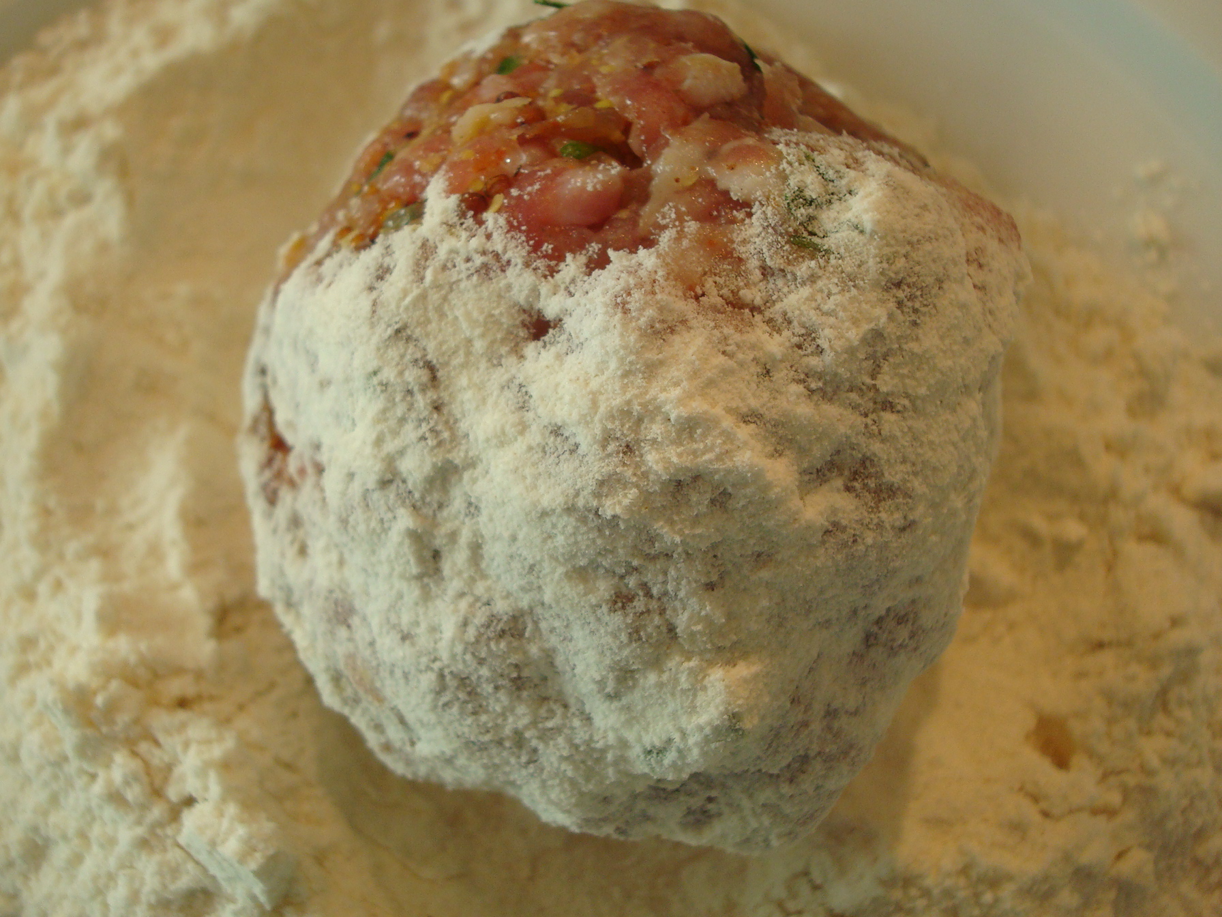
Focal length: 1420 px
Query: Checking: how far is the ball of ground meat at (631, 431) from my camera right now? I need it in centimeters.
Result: 9.9 centimeters
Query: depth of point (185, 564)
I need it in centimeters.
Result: 13.3 centimeters
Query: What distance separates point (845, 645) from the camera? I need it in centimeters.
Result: 10.9 centimeters
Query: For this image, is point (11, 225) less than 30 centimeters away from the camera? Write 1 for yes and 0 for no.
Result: 1
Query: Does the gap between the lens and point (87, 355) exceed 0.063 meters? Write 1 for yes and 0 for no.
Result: 1
